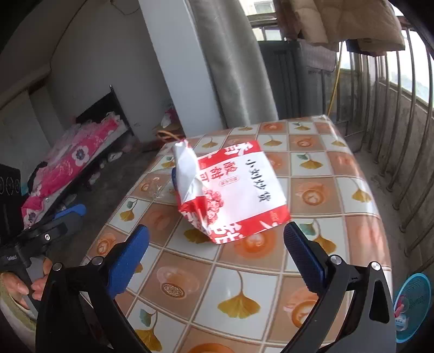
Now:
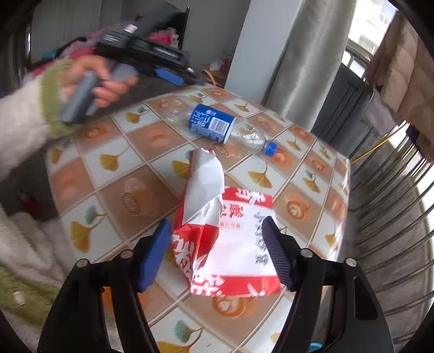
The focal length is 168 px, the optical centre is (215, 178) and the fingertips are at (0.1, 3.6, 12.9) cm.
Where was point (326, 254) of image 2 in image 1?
[364, 210]
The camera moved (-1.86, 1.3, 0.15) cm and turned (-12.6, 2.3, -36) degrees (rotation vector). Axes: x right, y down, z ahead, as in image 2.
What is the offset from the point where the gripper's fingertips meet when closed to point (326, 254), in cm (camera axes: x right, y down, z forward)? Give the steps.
In image 1: (364, 210)
Lens distortion: significant, but it mostly cancels in the depth
Corrected for the turn = (364, 210) rotated by (12.6, -2.3, 36) degrees = (312, 246)
Disparity in x = 312 - 326 = -14 px
Pixels from centre = 312 - 215 = 97 px
Depth = (focal length × move right - pixels from centre × move ahead) / disparity = (168 × (-1.86) - 97 × 0.15) / (-14) = (-312.48 - 14.55) / (-14) = -327.03 / (-14) = 23.4 cm
Right of the camera ≈ 20.4 cm
Down from the camera ≈ 14.0 cm
Offset = (right, down, depth) - fingertips = (20.4, 14.0, 23.4) - (0.1, 3.6, 12.9) = (20.3, 10.4, 10.5) cm
Between the fingers? no
